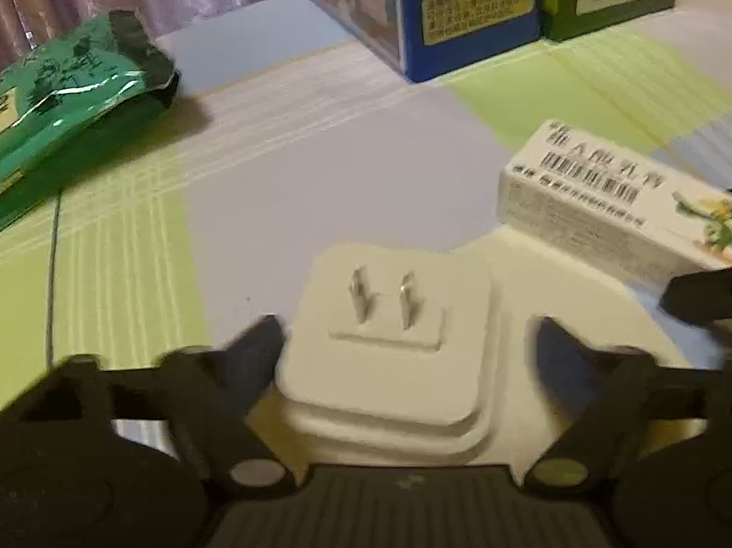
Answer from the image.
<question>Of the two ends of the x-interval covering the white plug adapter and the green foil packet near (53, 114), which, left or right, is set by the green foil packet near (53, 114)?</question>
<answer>Left</answer>
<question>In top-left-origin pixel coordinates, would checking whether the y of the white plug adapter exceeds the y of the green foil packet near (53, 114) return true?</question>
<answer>Yes</answer>
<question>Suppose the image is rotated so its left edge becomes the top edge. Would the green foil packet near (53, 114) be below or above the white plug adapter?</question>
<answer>Above</answer>
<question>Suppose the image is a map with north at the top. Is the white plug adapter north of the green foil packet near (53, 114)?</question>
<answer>No</answer>
